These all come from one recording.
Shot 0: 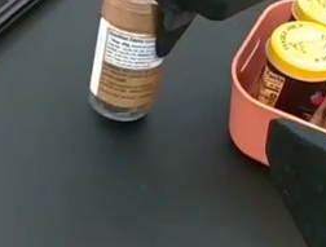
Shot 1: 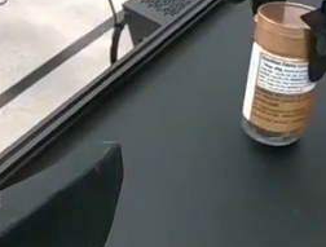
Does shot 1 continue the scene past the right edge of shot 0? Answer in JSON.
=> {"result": "no"}
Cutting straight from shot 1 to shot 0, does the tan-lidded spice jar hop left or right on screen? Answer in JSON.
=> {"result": "left"}
